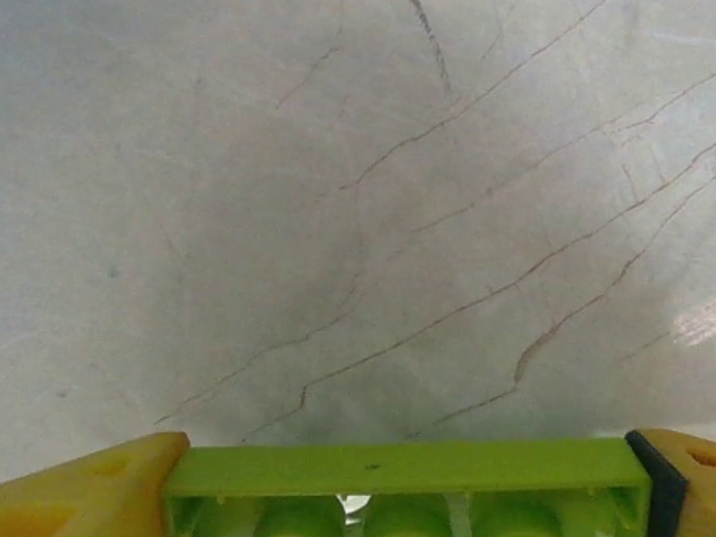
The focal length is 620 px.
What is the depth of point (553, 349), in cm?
9.9
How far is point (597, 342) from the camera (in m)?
0.099
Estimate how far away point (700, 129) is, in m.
0.092
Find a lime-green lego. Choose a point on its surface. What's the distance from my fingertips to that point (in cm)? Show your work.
Where the fingertips would meet: at (409, 466), depth ≈ 9.3 cm
Lime-green lego: at (525, 523), depth ≈ 8.2 cm
Ahead = object depth − fingertip depth = 8.2 − 9.3 = -1.1 cm
Right of the fingertips ≈ 1.5 cm
Down from the fingertips ≈ 0.4 cm
Distance = √(ahead² + right² + down²) = √((-1.1)² + 1.5² + 0.4²) = 1.9 cm
